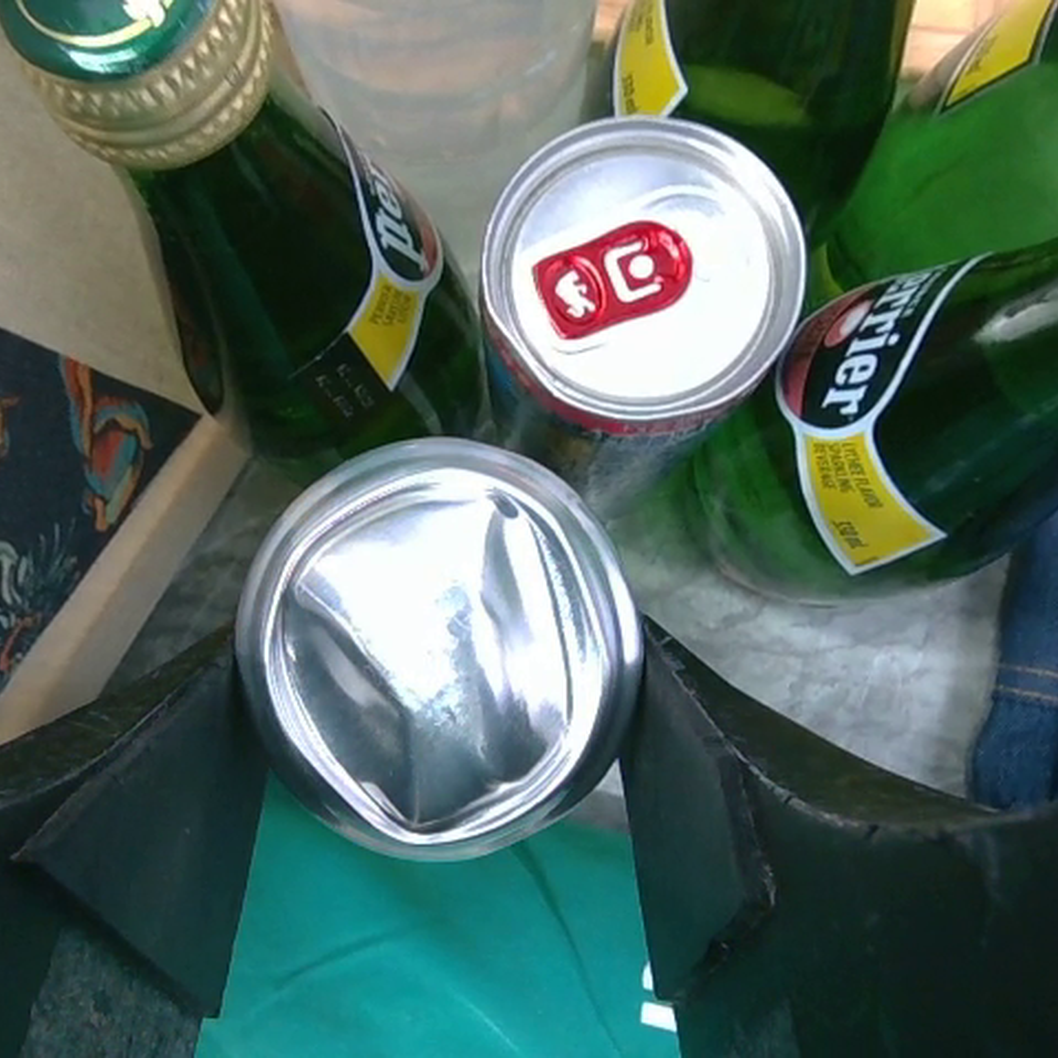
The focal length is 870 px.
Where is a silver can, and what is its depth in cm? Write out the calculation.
Pixel: (441, 655)
Edge pixels: (363, 457), (515, 838)
Apparent span = sqrt((515 - 363)^2 + (838 - 457)^2) = 410 px
Actual span: about 5.5 cm
Depth = focal length * actual span / apparent span = 870 * 5.5 / 410 = 11.7 cm
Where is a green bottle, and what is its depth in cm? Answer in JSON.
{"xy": [940, 406], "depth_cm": 13.1}
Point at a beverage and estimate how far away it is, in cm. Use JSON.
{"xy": [794, 78], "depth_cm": 15.5}
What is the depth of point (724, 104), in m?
0.16
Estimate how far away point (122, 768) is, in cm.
8.5
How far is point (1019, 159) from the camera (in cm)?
16.7
